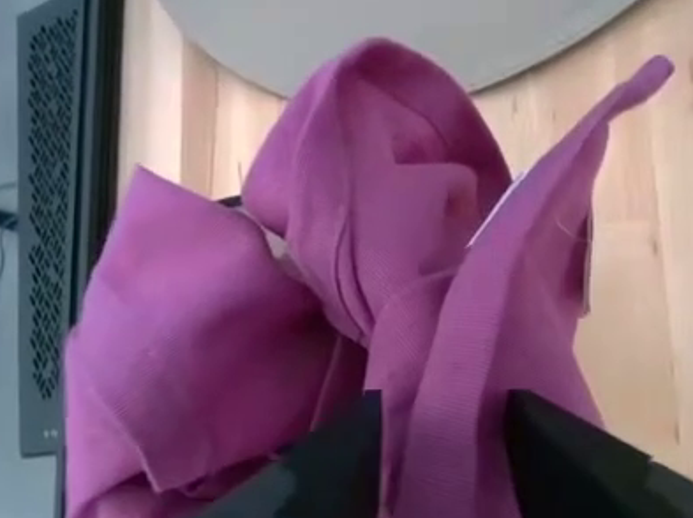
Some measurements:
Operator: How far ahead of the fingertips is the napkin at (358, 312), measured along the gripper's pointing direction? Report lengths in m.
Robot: 0.008
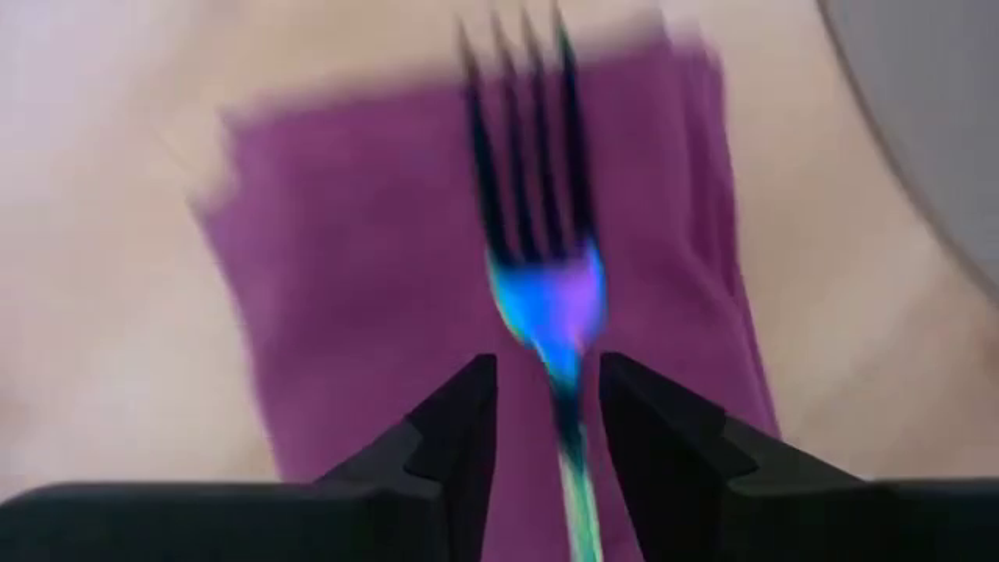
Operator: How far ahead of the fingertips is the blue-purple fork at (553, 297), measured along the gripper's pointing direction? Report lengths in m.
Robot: 0.015
